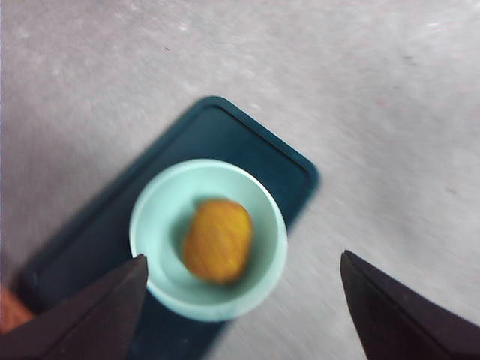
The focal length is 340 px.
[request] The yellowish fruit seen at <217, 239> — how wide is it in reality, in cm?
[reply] 5.6 centimeters.
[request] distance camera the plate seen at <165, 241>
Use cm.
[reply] 31.7 centimeters.
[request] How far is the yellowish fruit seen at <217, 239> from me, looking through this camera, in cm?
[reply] 28.8 centimeters.
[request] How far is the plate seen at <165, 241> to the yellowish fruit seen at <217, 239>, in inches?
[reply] 2.3 inches.
